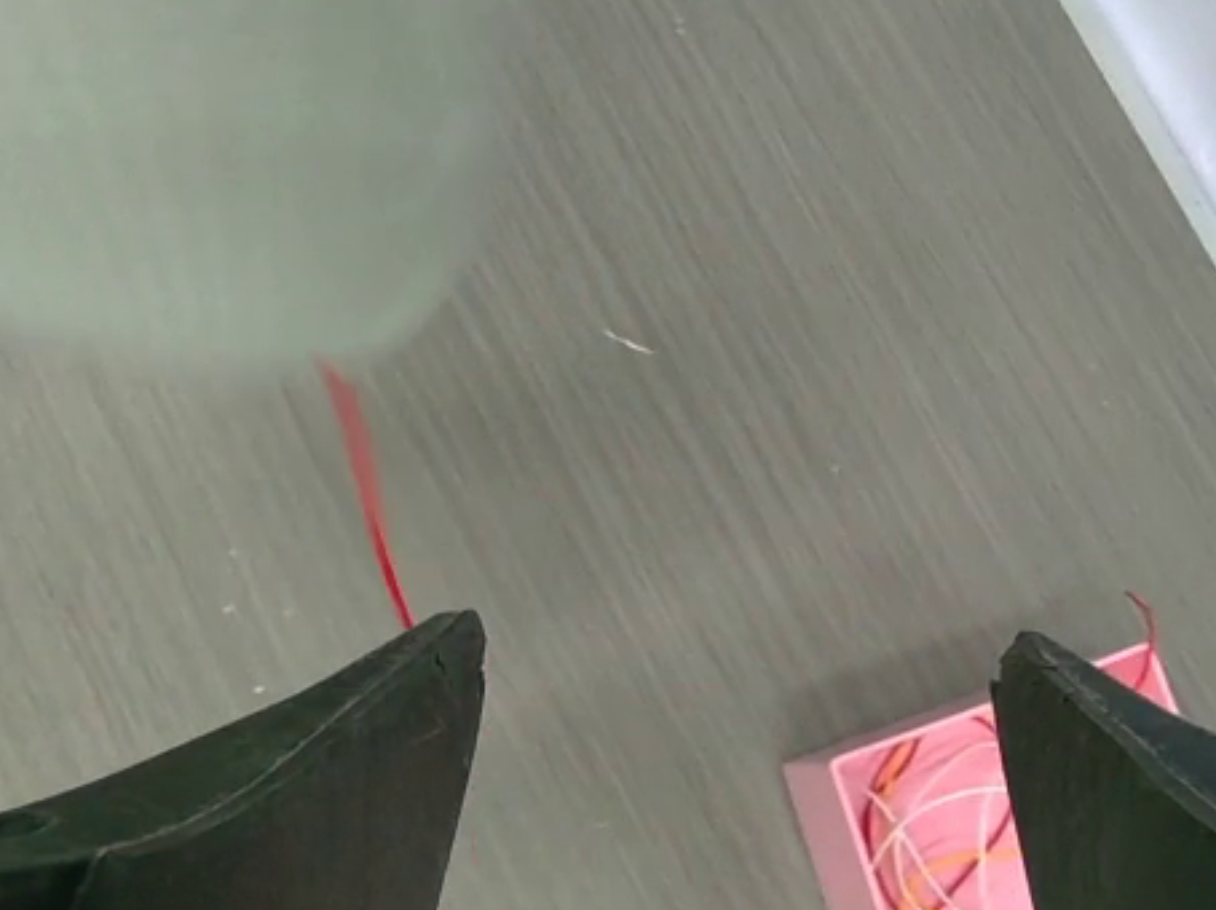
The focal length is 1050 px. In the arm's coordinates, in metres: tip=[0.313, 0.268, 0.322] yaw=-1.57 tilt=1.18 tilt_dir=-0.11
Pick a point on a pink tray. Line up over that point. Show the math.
Pink tray: at (847, 857)
Where the gripper would land: (555, 772)
Gap right in the picture ~ 0.106 m
Gap up in the picture ~ -0.032 m
Picture right, in the arm's axes = (cos(yaw), sin(yaw)) = (cos(-1.57), sin(-1.57)) = (0.001, -1.000)
Picture up, in the arm's axes = (-sin(yaw), cos(yaw)) = (1.000, 0.001)
Move = gap right * picture right + gap up * picture up = 0.106 * (0.001, -1.000) + (-0.032) * (1.000, 0.001) = (-0.032, -0.106) m
New position = tip + move = (0.313, 0.268) + (-0.032, -0.106) = (0.281, 0.162) m
Length of the move = sqrt((-0.032)**2 + (-0.106)**2) = 0.111 m
Lined up before moving (within 0.02 m)? 0.111 >= 0.02, so no
